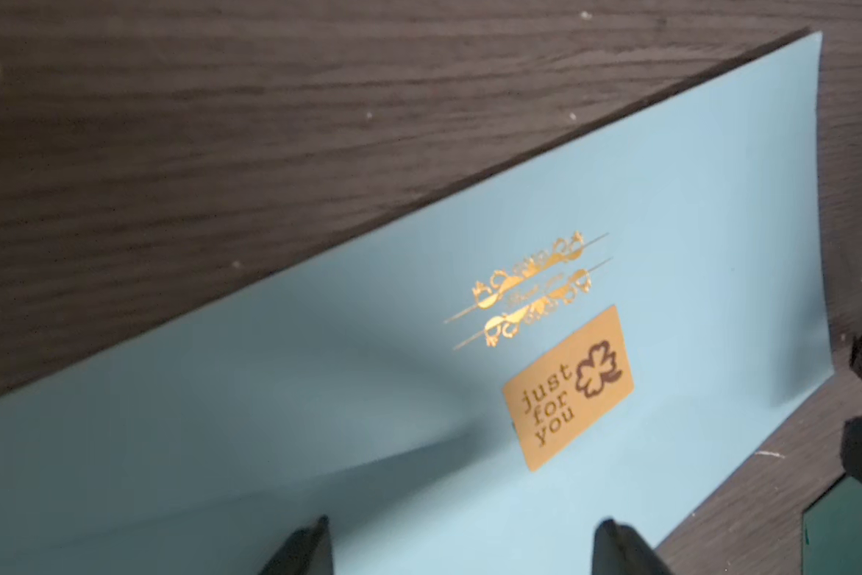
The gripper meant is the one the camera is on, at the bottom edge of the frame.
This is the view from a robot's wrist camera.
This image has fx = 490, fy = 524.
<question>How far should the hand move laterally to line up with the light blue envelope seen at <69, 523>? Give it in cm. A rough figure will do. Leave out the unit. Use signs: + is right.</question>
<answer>-6</answer>
